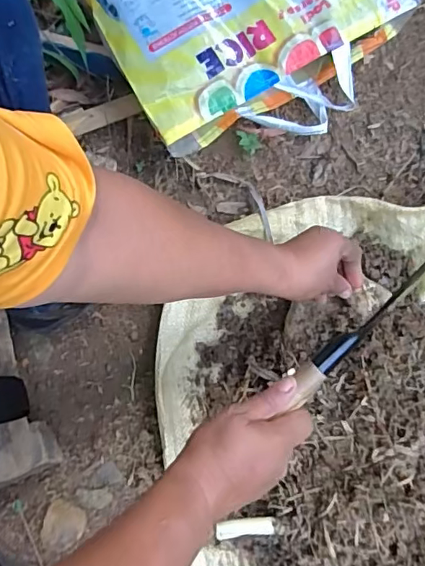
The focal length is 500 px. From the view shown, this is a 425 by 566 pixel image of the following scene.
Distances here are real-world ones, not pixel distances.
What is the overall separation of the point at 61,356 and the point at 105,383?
0.062 m

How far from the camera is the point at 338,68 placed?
626 millimetres

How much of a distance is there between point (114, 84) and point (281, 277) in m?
0.437

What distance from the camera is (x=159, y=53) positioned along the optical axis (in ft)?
1.931

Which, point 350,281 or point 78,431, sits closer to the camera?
point 350,281

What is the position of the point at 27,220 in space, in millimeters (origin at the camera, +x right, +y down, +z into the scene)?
(-95, -34, 257)

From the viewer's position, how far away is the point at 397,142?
2.241 ft

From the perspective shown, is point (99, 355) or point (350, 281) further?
point (99, 355)

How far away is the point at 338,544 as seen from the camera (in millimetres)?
488

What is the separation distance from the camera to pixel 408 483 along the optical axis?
0.481 m

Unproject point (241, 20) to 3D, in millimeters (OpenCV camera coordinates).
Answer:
(37, -341, 591)

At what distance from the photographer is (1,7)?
0.838 feet

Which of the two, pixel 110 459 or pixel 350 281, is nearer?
pixel 350 281

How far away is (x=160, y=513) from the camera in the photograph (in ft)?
1.247

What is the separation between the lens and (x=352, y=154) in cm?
67.6

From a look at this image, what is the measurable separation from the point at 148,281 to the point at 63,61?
46.8 cm

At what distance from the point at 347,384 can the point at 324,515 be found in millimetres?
118

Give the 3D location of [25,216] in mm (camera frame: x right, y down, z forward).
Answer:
(-95, -36, 253)

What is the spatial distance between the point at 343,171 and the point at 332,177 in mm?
19

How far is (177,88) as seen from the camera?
0.599 meters

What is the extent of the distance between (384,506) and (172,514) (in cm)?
20.6
